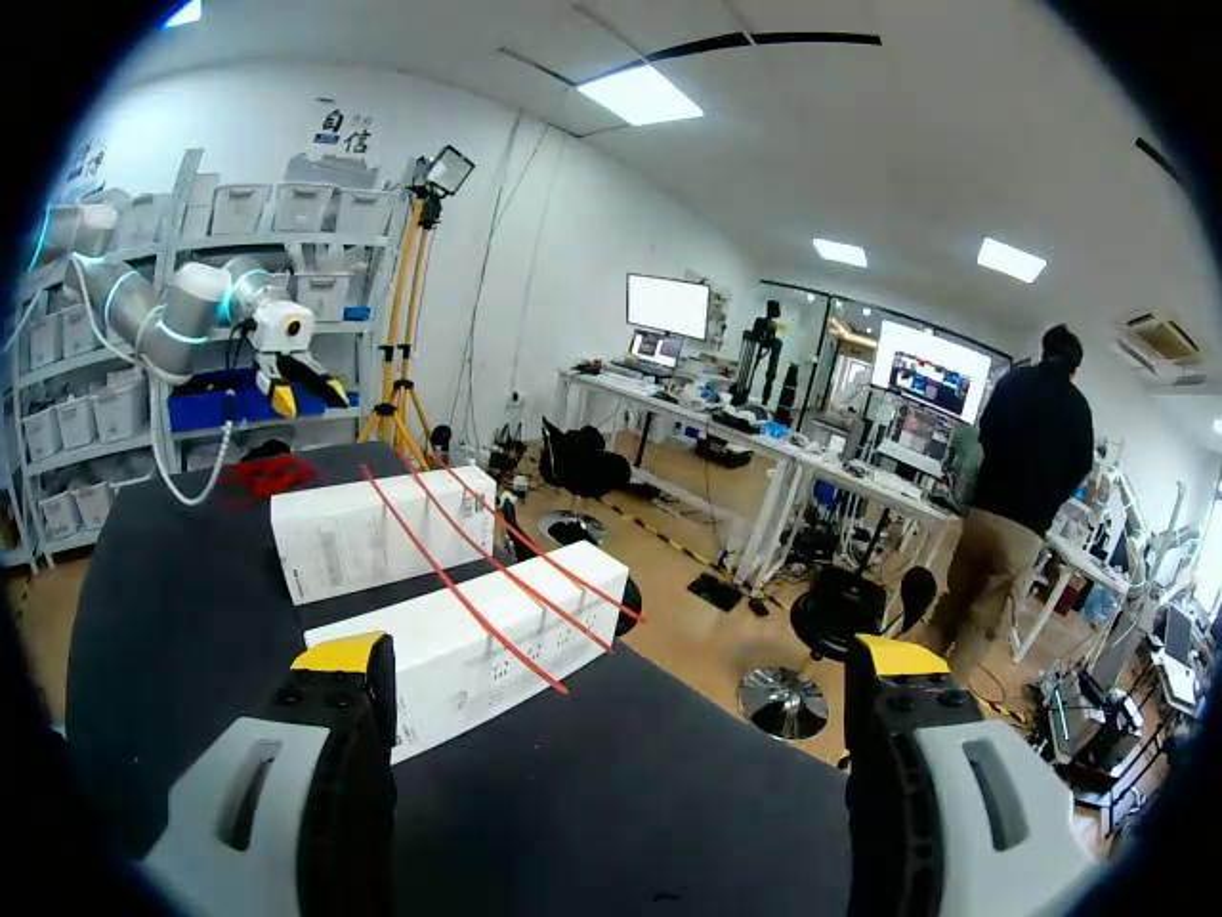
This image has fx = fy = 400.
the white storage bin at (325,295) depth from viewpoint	1323 mm
